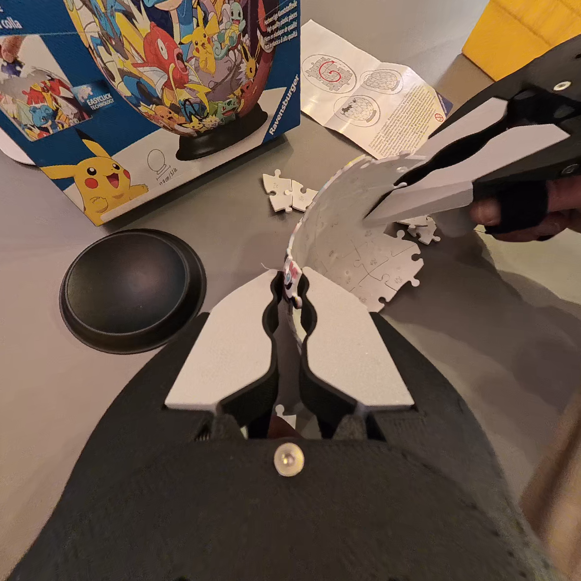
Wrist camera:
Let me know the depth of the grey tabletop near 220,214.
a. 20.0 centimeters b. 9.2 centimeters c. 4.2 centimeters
a
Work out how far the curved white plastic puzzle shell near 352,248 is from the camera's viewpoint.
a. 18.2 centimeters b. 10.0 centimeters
a
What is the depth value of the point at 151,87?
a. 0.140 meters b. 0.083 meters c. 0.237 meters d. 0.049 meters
a
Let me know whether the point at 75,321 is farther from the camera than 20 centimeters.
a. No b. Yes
a
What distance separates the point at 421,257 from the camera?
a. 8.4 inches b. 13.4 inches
a
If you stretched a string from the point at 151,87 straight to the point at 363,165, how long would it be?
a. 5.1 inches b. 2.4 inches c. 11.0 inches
a
